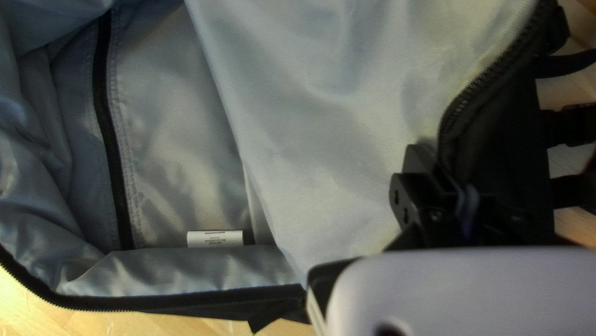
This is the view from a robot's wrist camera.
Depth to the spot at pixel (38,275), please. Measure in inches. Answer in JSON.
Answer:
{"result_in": 9.6}
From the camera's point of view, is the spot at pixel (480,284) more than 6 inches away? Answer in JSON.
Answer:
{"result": false}
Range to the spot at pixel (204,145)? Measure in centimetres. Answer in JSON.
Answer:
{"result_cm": 30.0}
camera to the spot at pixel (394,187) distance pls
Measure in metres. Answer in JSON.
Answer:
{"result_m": 0.150}
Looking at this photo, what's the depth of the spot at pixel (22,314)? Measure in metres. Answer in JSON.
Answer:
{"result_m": 0.320}
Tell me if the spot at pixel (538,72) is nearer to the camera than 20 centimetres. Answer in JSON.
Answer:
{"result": false}
